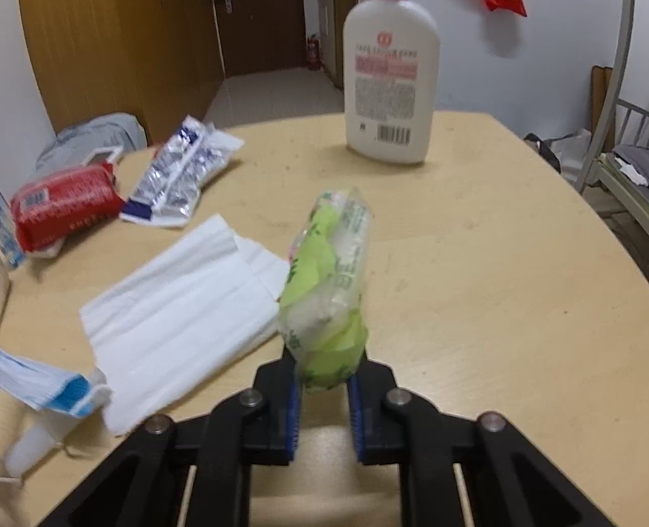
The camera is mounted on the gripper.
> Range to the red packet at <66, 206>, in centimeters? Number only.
20
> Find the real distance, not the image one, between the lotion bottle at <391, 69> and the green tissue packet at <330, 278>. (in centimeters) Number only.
19
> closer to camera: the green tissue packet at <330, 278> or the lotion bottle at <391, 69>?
green tissue packet
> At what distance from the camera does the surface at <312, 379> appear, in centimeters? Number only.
9
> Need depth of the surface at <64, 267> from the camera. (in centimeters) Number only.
20
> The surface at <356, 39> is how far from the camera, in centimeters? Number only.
20
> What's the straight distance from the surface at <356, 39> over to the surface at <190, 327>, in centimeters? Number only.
24
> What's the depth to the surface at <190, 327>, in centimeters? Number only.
16
